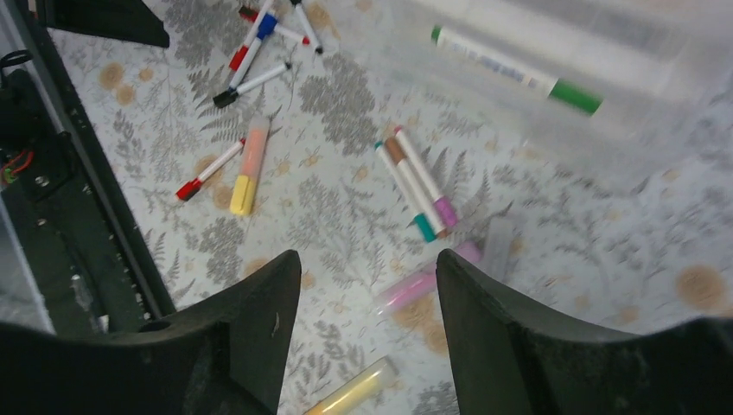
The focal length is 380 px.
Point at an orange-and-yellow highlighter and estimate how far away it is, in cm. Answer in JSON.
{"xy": [243, 194], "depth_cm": 42.3}
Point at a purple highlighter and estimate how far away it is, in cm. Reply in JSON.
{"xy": [441, 202], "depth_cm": 38.5}
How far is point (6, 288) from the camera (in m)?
0.48
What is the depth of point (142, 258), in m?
0.46
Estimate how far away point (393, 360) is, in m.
0.38
